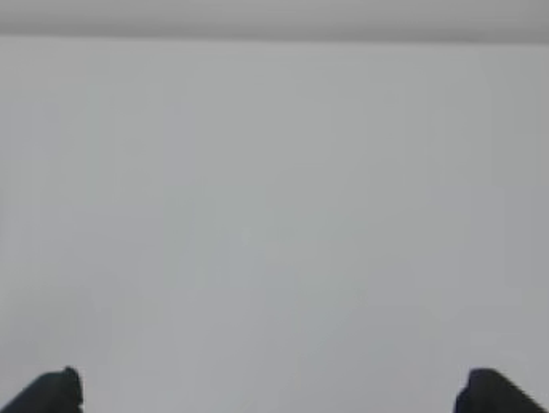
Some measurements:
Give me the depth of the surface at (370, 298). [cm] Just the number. 46.4
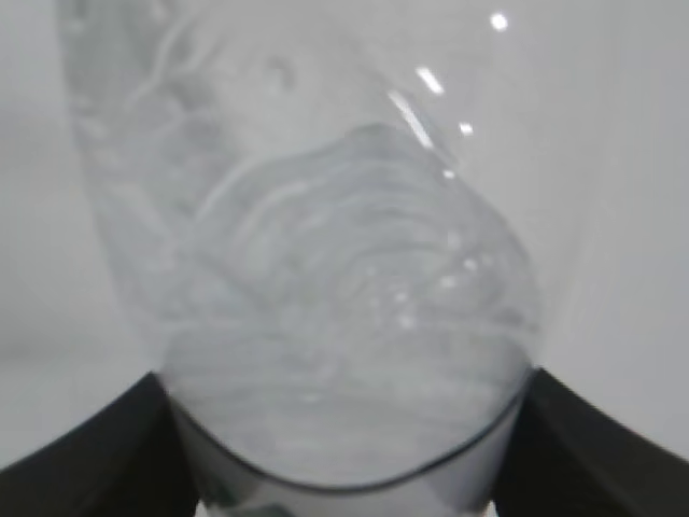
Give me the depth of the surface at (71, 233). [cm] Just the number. 29.1
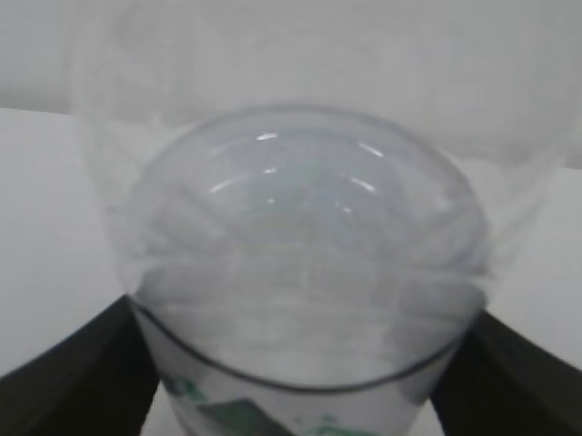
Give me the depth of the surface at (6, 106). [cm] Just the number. 34.0
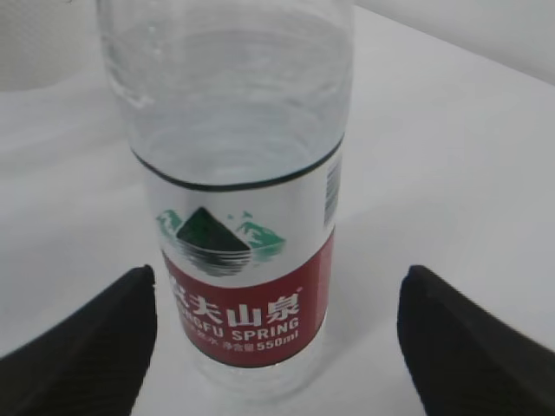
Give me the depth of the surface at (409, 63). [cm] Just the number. 43.9
